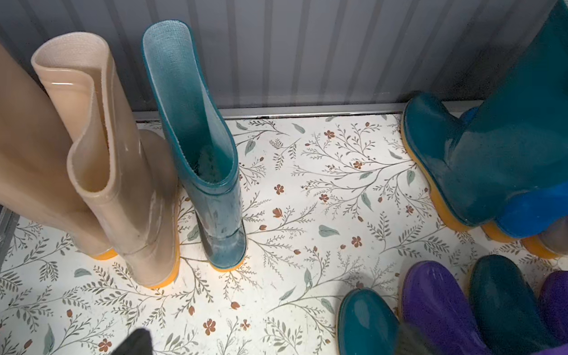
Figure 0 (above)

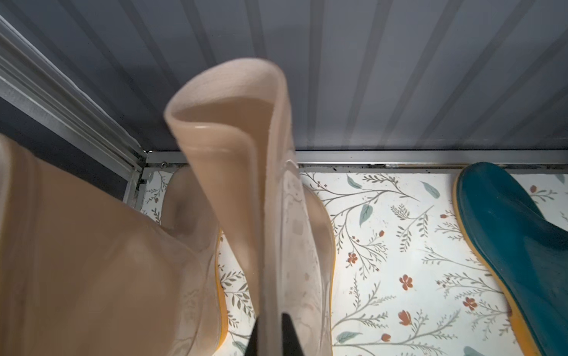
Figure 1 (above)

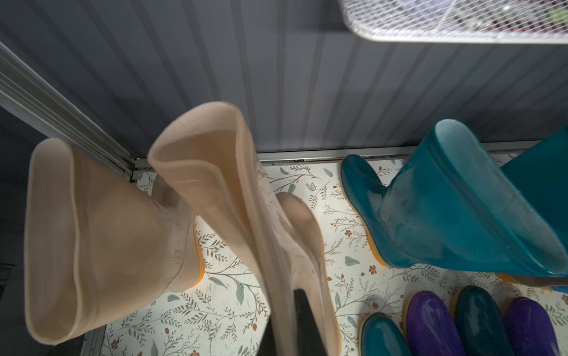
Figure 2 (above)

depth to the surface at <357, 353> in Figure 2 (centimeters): 36.7
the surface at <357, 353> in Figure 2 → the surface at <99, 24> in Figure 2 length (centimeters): 59.8
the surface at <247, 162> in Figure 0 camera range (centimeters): 51.7
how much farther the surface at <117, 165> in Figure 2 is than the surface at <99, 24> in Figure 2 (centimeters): 22.9
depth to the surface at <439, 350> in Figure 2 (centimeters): 32.5
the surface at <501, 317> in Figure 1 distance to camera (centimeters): 31.7
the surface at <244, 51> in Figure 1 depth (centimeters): 26.7
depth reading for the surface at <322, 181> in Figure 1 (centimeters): 39.3
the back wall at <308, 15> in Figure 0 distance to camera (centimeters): 46.6
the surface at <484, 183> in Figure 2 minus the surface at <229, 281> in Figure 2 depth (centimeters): -20.1
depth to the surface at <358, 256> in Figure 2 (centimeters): 43.1
